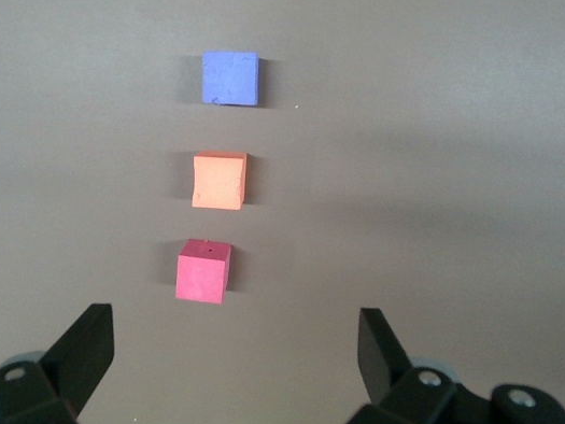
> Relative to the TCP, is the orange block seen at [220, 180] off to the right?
no
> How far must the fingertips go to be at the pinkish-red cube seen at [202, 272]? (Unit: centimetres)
36.9 cm away.
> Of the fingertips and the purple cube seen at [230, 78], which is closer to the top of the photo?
The purple cube seen at [230, 78] is nearer the top of the photo than the fingertips.
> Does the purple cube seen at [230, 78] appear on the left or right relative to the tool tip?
From what I can see, left.
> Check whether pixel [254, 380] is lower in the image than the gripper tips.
Yes.
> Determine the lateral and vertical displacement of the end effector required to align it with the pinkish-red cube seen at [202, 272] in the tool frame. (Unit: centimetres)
Move the gripper 6.5 cm left and 9.3 cm down.
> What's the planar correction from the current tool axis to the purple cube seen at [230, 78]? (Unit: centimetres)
The sideways and vertical offset from the gripper's axis to the purple cube seen at [230, 78] is 2.7 cm left and 14.3 cm up.
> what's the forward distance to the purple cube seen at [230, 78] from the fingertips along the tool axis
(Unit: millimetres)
Looks like 324 mm.
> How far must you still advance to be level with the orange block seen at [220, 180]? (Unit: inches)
Approximately 13.2 in.
